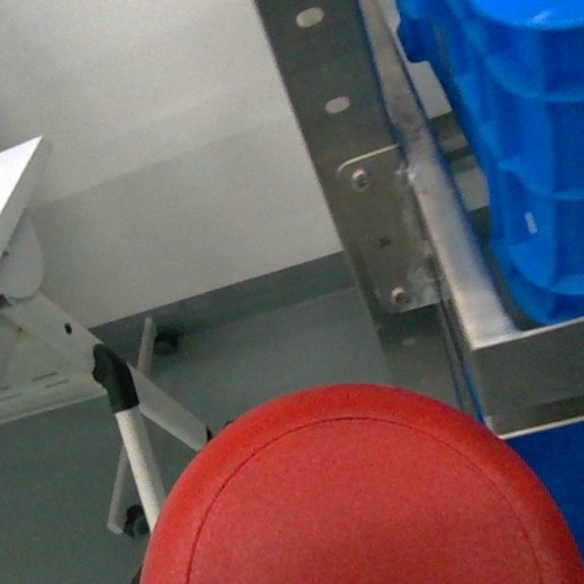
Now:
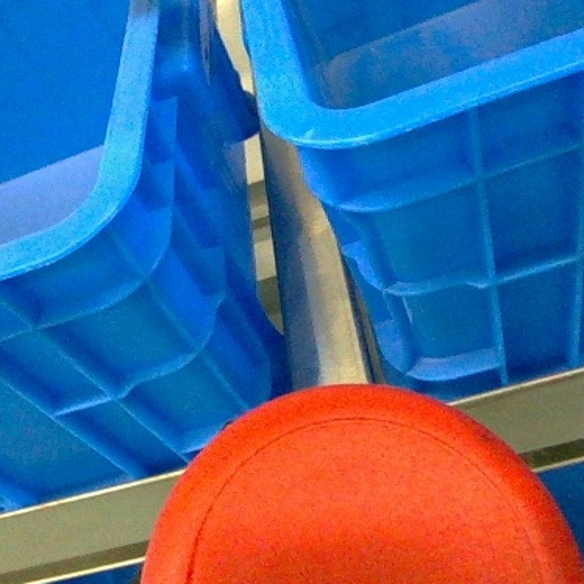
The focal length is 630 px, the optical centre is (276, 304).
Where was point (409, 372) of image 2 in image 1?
[551, 287]
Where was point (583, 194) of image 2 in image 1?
out of view
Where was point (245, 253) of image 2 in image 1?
hidden
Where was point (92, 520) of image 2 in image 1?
hidden
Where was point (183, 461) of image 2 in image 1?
hidden
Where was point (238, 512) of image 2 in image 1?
moved
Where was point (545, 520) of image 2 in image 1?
on the gripper
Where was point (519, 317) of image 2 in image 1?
out of view
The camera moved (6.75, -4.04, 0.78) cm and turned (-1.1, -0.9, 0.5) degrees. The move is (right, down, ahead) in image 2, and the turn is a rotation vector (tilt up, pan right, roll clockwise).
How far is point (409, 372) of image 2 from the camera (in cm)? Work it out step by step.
In image 1: (551, 287)
Lens distortion: small
Corrected for the turn = (551, 287) rotated by (1.1, 0.9, -0.5) degrees = (563, 272)
Shift in x = 563 − 409 = 154 px
Pixels from centre = 563 − 276 = 287 px
Depth = (focal length × move right − pixels from centre × move ahead) / shift = (630 × 6.75 − 287 × 0.78) / 154 = (4252.5 − 223.86) / 154 = 4028.64 / 154 = 26.2 cm
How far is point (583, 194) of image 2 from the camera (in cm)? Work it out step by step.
In image 1: out of view, so can't triangulate
Depth ≈ 18.0 cm
